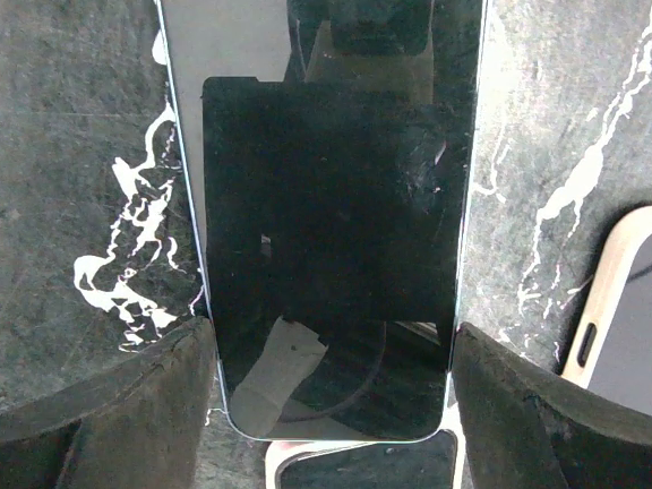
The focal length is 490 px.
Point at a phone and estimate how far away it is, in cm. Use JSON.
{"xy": [324, 80], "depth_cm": 11.7}
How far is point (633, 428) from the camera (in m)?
0.068
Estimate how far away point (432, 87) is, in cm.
11.9
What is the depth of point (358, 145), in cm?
12.3
